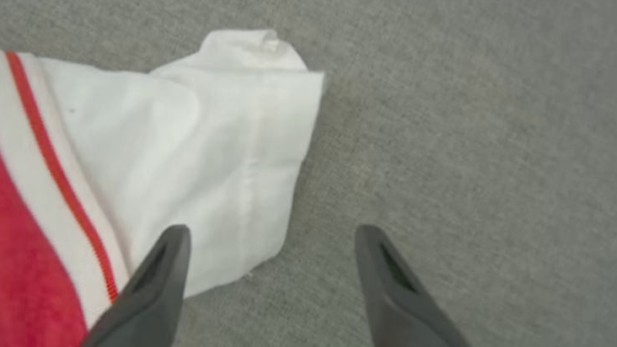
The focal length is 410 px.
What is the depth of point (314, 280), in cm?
15.0
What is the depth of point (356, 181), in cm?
15.4
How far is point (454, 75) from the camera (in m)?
0.164
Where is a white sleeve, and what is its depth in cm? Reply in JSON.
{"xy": [190, 131], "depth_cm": 12.0}
